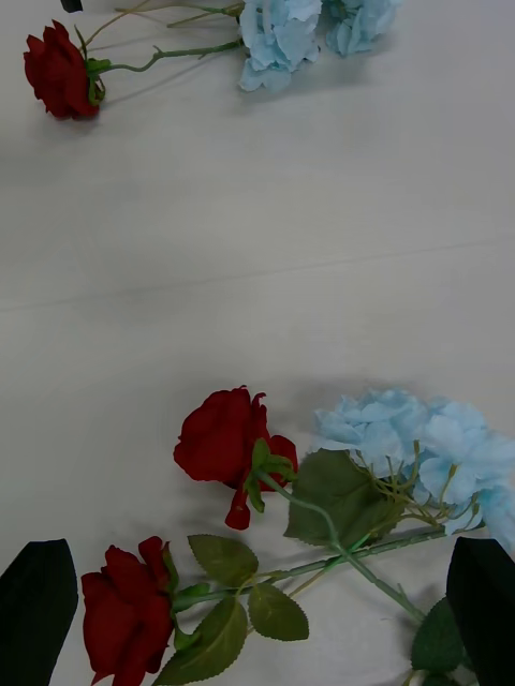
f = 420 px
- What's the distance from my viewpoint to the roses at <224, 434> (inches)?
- approximately 12.0 inches
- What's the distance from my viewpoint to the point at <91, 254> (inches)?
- approximately 17.2 inches
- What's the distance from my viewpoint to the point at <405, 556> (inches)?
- approximately 12.9 inches
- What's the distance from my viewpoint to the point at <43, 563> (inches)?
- approximately 3.5 inches
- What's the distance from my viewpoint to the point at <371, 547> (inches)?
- approximately 13.0 inches
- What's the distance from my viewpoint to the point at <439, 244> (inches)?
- approximately 16.5 inches
